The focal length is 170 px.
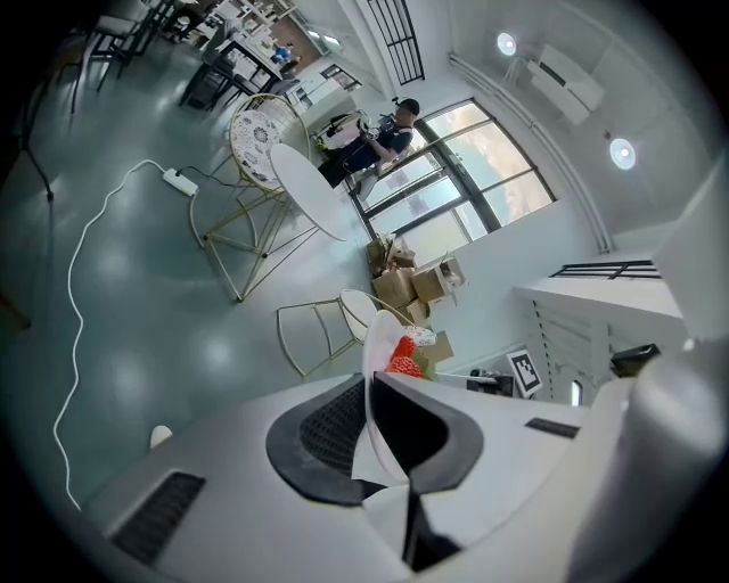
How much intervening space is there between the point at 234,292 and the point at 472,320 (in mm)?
3873

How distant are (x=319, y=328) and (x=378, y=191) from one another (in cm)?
392.4

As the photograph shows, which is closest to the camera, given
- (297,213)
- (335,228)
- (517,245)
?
(335,228)

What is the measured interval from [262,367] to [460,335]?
3.684 m

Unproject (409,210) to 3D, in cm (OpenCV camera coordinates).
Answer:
(100.2, -190.9, 380.7)

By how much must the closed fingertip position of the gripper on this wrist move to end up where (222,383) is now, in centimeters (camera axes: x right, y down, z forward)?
(-63.1, 34.7, 45.4)

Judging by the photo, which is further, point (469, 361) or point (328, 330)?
point (469, 361)

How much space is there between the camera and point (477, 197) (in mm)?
3217

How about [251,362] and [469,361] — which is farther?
[469,361]

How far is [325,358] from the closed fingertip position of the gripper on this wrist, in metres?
1.230

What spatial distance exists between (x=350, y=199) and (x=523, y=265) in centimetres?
427.1

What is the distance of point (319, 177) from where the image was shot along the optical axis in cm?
76.3

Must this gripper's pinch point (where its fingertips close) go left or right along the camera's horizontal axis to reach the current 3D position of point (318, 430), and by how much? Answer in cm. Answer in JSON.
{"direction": "left", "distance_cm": 3.0}

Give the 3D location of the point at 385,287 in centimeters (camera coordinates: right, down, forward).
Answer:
(30.1, -5.1, 278.7)

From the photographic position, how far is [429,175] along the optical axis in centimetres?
353.8

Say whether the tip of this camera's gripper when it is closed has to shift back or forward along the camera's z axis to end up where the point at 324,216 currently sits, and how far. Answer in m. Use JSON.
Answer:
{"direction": "forward", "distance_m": 0.487}

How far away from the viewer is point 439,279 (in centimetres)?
251.9

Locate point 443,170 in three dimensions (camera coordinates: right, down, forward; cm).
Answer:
(181.5, -286.3, 341.5)

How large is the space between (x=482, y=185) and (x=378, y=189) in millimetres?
2474

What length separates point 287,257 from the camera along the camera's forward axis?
4.274 ft

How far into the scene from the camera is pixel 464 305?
329.5 cm

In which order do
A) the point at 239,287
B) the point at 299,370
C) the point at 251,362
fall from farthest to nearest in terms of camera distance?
the point at 299,370 → the point at 239,287 → the point at 251,362

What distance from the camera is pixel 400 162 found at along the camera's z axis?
3.726 m

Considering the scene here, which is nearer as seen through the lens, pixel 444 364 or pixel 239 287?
pixel 239 287

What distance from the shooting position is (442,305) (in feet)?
11.301

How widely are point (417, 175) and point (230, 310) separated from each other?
451.5cm

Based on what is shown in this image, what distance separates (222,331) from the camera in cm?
66.3
